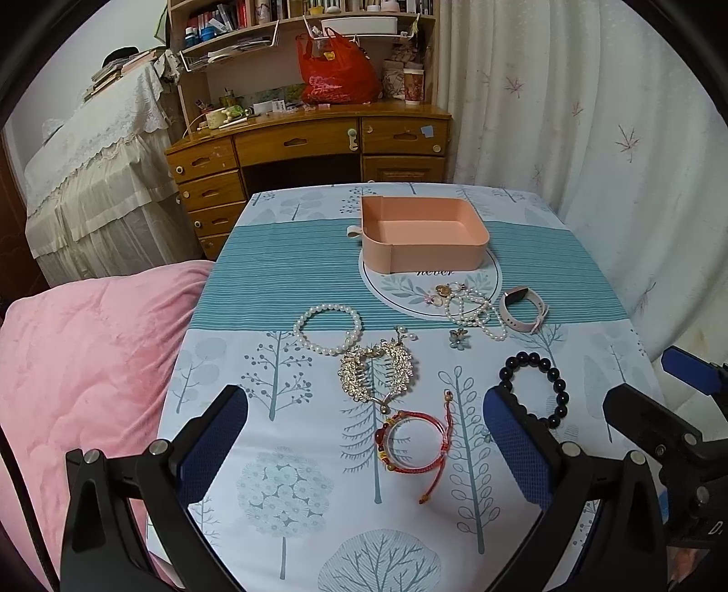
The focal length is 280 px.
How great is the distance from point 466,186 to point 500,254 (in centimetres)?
23.5

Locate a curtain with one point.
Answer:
[614,114]

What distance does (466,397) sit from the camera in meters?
0.255

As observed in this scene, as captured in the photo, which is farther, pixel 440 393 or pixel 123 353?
pixel 123 353

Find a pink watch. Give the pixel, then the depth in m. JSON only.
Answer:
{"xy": [523, 310], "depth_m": 0.321}

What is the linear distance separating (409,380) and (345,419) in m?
0.073

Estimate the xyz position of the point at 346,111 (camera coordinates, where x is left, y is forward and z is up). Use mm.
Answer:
(61, 850, 731)

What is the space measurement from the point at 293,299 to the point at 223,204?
101.0 cm

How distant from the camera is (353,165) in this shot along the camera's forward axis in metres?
1.077

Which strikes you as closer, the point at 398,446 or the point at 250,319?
the point at 398,446

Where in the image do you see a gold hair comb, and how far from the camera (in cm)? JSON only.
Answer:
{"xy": [376, 370], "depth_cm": 28.0}

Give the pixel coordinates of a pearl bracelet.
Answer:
[328,329]

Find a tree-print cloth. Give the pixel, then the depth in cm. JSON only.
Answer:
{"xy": [282, 410], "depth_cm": 25.4}

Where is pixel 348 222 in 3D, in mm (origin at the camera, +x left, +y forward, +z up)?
(24, 451, 143)

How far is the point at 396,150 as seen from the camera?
37.39 inches

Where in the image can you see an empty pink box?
(423,237)

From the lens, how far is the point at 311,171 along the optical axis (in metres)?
1.171

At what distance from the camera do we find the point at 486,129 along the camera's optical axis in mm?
617

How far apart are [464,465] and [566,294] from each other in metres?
0.293

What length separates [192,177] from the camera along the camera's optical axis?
950 mm

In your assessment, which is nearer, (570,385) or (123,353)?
(570,385)

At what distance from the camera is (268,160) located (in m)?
0.952

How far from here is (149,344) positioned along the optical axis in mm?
455
